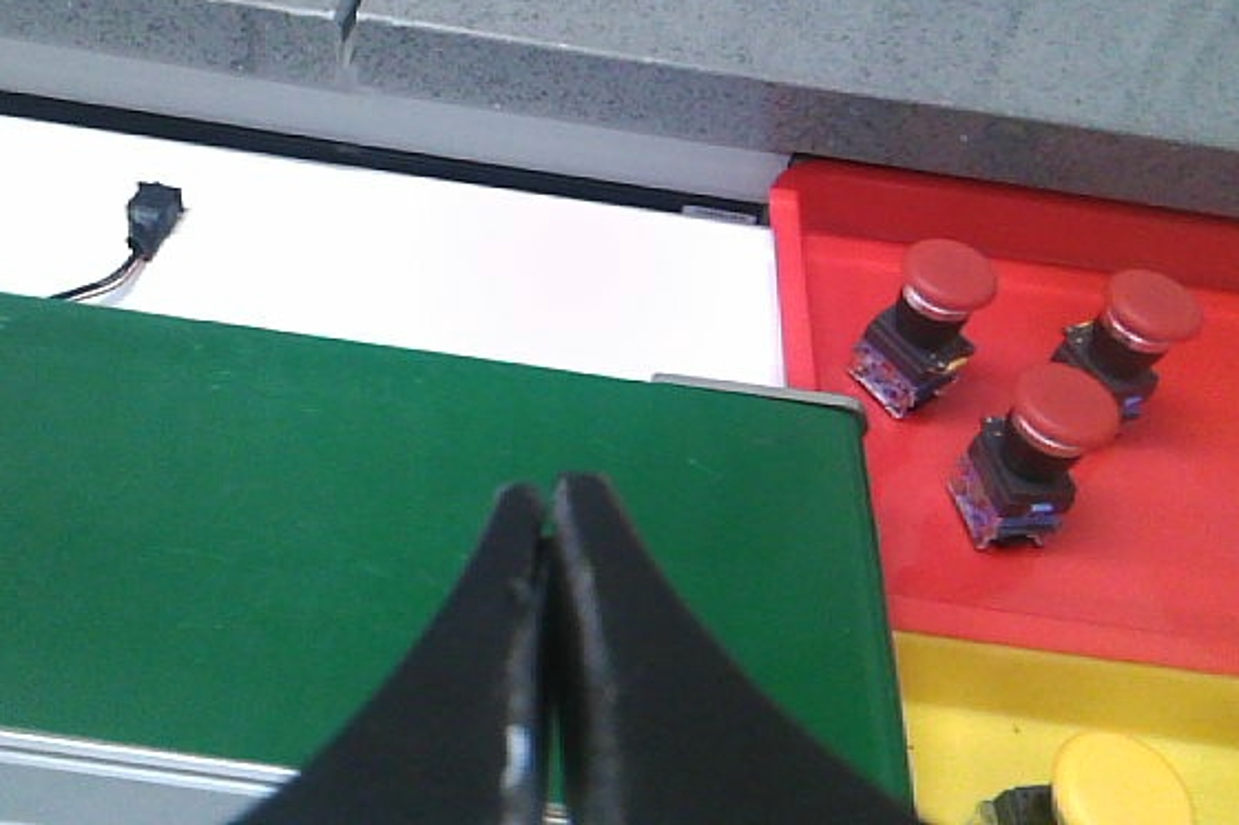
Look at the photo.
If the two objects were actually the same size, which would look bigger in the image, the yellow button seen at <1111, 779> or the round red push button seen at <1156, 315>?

the yellow button

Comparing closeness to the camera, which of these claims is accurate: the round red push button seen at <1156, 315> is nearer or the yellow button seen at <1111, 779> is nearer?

the yellow button is nearer

